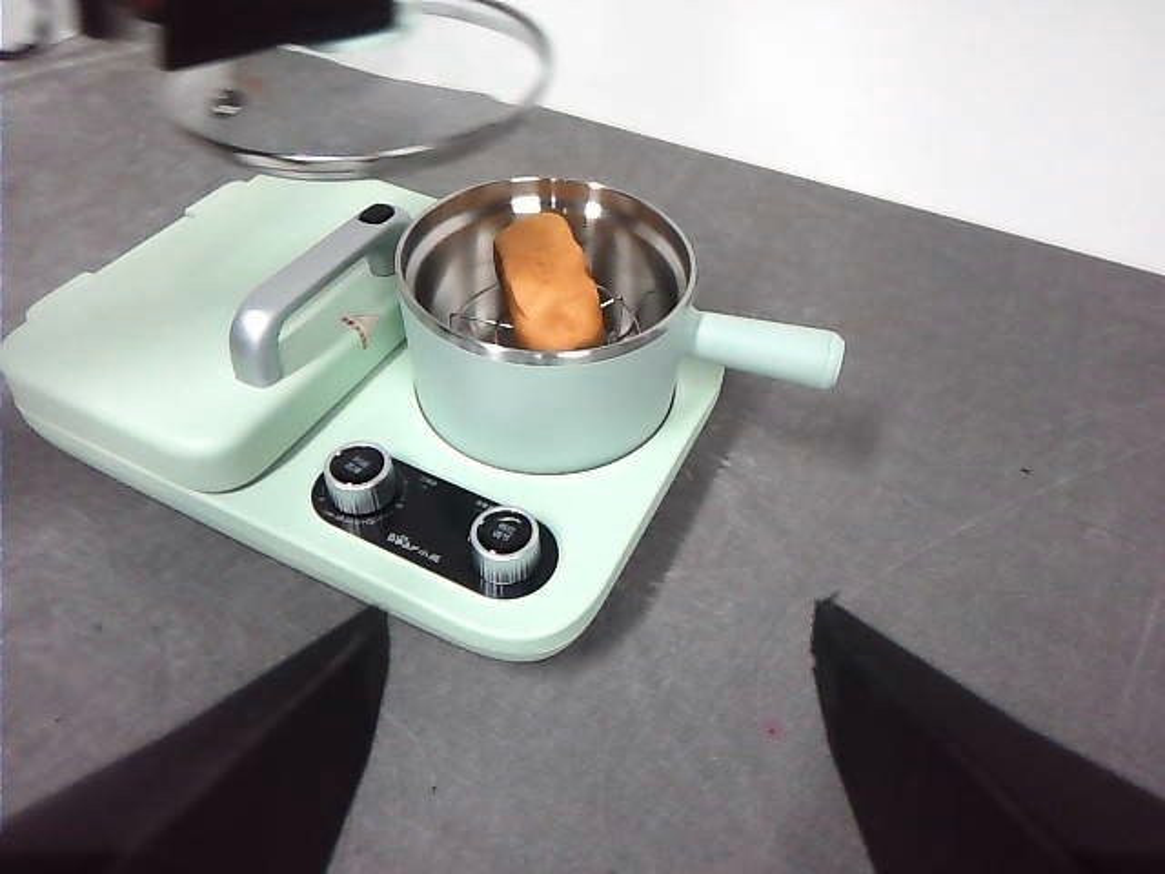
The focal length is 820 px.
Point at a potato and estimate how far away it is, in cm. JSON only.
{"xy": [548, 279], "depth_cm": 42.3}
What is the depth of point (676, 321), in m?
0.404
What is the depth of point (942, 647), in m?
0.440
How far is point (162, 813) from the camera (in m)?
0.071
